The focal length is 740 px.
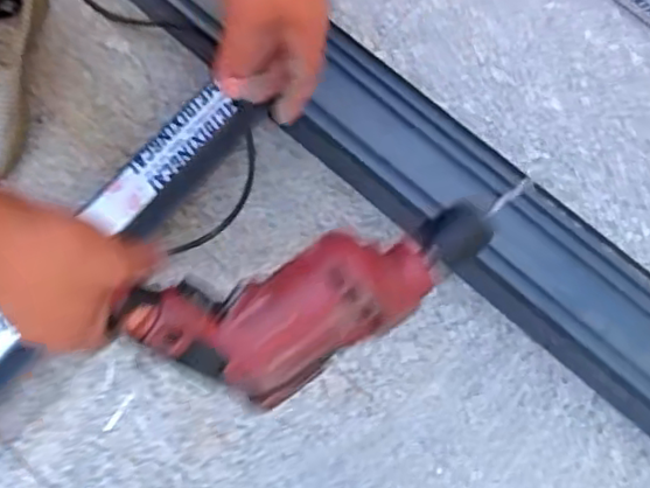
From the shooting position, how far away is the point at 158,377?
833 millimetres

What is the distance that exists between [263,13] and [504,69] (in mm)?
553

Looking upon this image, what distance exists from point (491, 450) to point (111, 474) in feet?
1.357

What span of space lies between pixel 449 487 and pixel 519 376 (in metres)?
0.144

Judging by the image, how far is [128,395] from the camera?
0.824m

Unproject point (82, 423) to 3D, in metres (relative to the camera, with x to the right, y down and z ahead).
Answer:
(-0.270, 0.193, 0.815)

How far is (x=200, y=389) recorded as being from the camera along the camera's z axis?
2.741 feet

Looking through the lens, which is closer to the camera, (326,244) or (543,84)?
(326,244)

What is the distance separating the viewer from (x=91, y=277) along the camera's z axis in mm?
443

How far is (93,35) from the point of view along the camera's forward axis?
899 millimetres

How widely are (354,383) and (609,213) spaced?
36.8 centimetres

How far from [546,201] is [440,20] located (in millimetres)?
285

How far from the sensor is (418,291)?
53.3cm

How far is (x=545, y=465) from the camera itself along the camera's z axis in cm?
85.8

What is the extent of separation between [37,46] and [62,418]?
0.456m

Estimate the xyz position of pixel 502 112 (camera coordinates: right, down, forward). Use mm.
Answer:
(215, -166, 918)

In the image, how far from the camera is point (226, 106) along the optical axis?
2.645 feet

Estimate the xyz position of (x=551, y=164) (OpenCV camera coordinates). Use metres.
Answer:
(0.270, -0.102, 0.915)

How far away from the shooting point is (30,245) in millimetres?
402
